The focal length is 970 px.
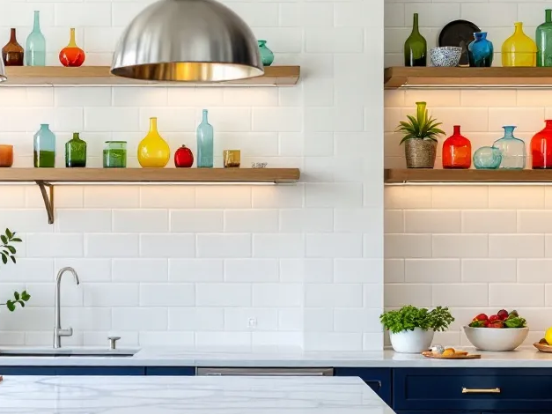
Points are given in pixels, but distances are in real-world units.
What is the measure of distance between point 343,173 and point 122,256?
119 cm

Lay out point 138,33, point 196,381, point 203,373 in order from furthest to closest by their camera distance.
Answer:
1. point 203,373
2. point 196,381
3. point 138,33

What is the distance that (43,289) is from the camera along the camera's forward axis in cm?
485

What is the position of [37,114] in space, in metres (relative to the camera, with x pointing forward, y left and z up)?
(4.85, 1.21, 0.47)

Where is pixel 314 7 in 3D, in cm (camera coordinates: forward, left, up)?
(483, -19, 98)

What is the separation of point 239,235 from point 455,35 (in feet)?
4.86

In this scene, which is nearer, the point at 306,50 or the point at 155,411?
the point at 155,411

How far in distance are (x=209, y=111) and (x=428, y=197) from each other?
3.93 feet

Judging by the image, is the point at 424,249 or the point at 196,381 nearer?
the point at 196,381

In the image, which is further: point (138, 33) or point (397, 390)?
point (397, 390)

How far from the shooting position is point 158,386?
117 inches

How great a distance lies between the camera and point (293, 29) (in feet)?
16.1

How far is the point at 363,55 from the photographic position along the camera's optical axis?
482cm

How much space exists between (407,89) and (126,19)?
1469mm

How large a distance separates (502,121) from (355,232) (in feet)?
3.24

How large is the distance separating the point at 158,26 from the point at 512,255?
3134mm

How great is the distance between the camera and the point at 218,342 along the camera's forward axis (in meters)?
4.89

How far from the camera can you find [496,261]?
5.07m

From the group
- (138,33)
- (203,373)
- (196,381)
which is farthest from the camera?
(203,373)

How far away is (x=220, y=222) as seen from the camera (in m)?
4.92

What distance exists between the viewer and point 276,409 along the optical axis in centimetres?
260

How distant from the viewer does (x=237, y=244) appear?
16.1ft

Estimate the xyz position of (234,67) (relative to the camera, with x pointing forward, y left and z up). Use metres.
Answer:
(2.69, 0.12, 0.39)
